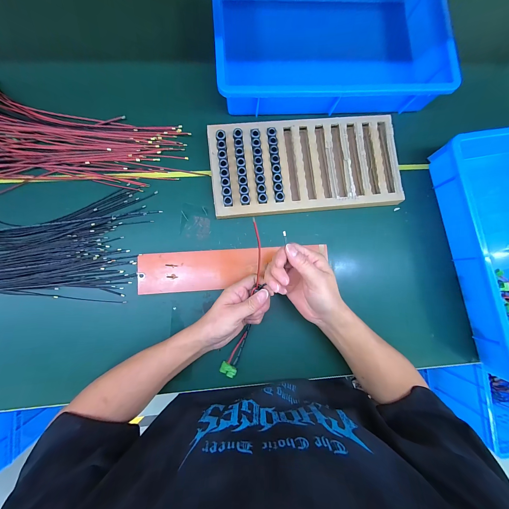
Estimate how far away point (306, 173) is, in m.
0.42
